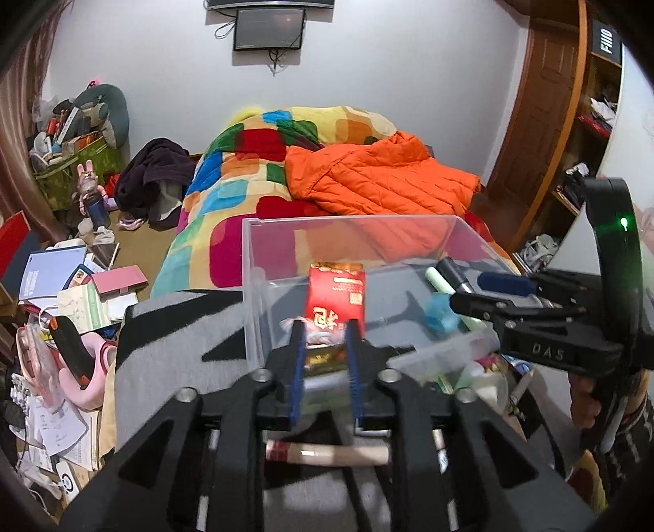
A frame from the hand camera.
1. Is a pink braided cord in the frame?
No.
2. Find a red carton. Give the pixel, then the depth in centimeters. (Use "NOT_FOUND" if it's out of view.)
(x=335, y=294), 23.4 cm
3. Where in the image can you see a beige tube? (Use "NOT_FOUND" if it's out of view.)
(x=327, y=452)
